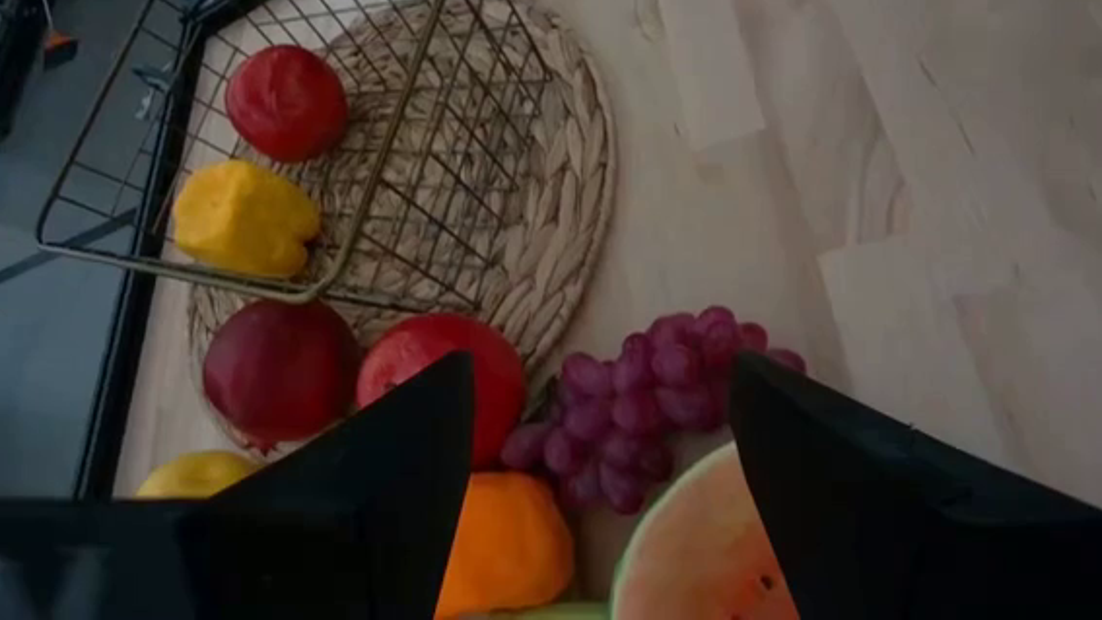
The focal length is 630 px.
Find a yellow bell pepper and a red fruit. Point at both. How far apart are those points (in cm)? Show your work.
Yellow bell pepper: at (243, 212), depth ~ 39.9 cm
Red fruit: at (286, 103), depth ~ 43.3 cm
Offset across the image ~ 8.0 cm
Depth offset = 43.3 - 39.9 = 3.4 cm
Straight-line distance = sqrt(offset across the image**2 + depth offset**2) = sqrt(8.0**2 + 3.4**2) = 8.7 cm
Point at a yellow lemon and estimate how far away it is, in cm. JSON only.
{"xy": [199, 473], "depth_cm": 36.0}
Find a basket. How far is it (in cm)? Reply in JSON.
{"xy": [378, 16], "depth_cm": 52.5}
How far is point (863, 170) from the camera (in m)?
0.303
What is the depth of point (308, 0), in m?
0.602
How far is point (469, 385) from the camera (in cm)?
9.7
